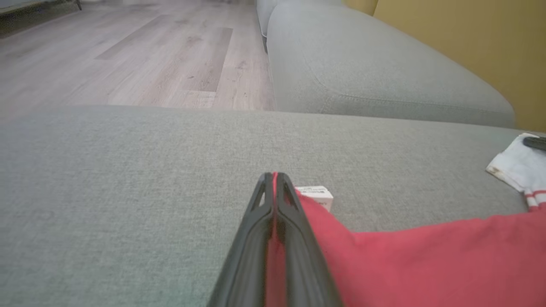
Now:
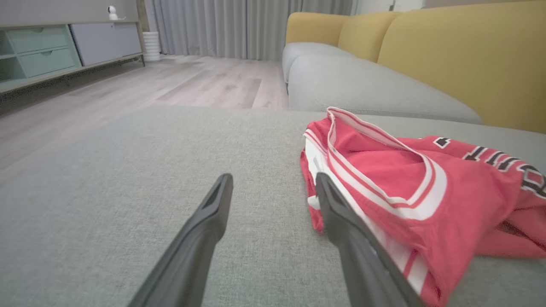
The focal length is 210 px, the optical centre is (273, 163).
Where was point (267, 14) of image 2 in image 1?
out of view
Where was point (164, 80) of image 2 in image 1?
[106, 29]
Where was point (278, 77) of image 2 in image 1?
[253, 27]
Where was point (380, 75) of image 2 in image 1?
[390, 38]
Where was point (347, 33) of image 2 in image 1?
out of view
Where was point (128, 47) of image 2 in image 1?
out of view
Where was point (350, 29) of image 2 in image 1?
out of view
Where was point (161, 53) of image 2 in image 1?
out of view
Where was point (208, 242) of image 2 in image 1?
on the gripper
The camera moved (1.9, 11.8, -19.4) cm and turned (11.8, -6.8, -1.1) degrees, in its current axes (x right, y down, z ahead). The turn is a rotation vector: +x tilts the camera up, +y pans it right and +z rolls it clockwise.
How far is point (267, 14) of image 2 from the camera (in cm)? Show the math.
Same point in image 1: out of view, so can't triangulate
Depth by eye ≈ 298.1 cm
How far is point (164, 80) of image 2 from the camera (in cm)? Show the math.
Same point in image 1: (106, 29)
Lens distortion: too large to triangulate
Depth by eye ≈ 201.4 cm
